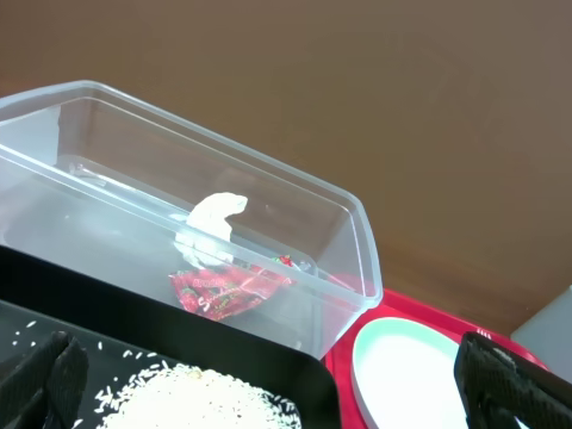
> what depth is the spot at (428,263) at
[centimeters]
It's about 63 cm away.
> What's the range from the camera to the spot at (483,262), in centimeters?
It's about 67 cm away.
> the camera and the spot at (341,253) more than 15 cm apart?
yes
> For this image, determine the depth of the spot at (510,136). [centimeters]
Roughly 57 cm from the viewpoint.
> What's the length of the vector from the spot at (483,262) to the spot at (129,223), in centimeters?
Somewhere around 62 cm.
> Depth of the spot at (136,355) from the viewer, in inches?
Approximately 11 in.
